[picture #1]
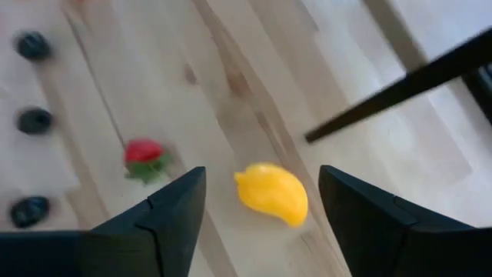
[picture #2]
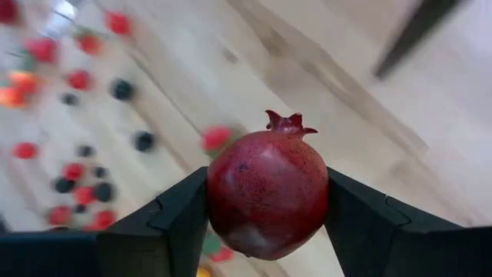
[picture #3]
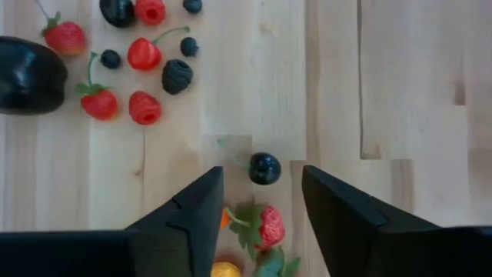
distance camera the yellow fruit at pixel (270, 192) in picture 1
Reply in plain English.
198 millimetres or so.
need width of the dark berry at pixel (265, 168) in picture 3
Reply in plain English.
Maybe 24 millimetres.
